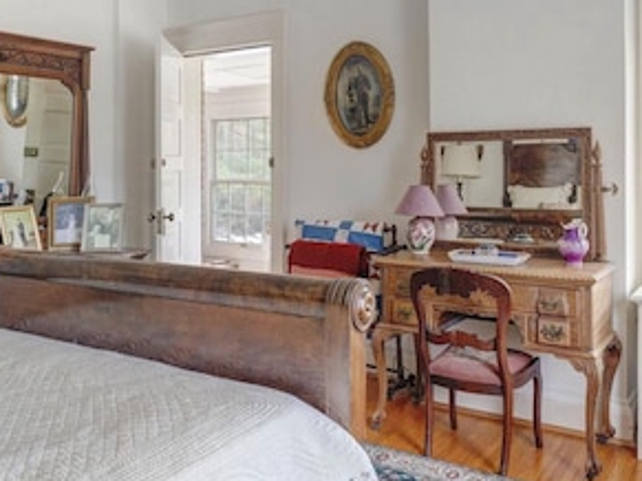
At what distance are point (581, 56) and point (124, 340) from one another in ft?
7.71

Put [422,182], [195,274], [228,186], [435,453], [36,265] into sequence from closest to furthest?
[195,274]
[36,265]
[435,453]
[422,182]
[228,186]

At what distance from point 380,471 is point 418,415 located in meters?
0.68

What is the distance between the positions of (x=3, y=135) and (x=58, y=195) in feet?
1.59

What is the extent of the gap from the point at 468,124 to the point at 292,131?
125 centimetres

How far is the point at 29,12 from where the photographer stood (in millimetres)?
3934

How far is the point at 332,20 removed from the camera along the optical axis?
3.94 m

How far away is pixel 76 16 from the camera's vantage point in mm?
4188

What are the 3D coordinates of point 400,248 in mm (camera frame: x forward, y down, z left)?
(3766, 33, -440)

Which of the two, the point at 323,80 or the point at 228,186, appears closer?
the point at 323,80

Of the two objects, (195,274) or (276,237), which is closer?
(195,274)

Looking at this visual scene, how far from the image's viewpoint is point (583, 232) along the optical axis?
298 cm

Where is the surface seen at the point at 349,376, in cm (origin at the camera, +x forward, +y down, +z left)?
(159, 31, -6)

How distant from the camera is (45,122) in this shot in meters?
3.97

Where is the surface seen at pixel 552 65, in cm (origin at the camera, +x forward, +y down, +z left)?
(308, -83, -108)

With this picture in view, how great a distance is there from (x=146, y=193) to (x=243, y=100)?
2253 millimetres

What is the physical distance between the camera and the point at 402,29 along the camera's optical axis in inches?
146

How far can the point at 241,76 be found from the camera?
6.27 meters

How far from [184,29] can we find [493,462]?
3.25m

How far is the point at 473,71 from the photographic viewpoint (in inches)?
129

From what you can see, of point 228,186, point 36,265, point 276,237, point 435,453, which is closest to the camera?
point 36,265

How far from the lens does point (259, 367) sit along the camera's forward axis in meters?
1.69

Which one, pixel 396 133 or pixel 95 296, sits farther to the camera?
pixel 396 133
